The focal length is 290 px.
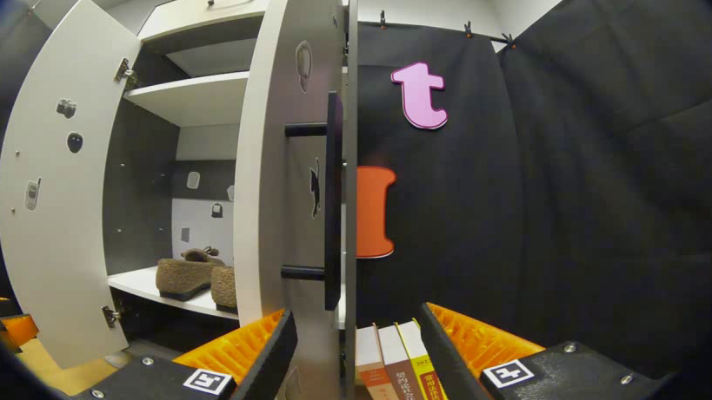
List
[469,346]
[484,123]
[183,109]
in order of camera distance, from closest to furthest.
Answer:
[469,346] → [183,109] → [484,123]

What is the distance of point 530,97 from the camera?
2.517ft

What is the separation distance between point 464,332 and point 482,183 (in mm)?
795

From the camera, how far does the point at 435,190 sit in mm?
826

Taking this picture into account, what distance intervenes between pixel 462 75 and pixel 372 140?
0.46 metres

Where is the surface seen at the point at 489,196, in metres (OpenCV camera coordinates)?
(0.422, -0.006, 0.805)

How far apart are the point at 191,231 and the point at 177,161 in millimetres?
232

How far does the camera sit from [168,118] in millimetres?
586

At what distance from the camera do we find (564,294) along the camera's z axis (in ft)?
1.94

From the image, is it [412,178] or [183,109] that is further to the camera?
[412,178]

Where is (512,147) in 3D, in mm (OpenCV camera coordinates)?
(526, -187, 808)

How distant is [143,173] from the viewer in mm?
535

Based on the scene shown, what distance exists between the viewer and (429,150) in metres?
0.84

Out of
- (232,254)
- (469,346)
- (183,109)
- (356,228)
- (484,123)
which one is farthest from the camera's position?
(484,123)

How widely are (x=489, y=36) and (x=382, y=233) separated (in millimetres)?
1034

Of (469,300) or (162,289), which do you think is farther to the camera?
(469,300)

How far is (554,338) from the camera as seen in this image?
575 mm

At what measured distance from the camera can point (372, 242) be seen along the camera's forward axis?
82.1 centimetres

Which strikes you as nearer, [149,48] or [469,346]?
[469,346]

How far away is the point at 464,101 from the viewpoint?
85.4 centimetres

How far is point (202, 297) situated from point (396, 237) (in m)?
0.57

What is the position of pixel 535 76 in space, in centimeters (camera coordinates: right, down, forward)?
(64.2, -47.7, 73.9)

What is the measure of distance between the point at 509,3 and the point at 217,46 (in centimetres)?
200.8
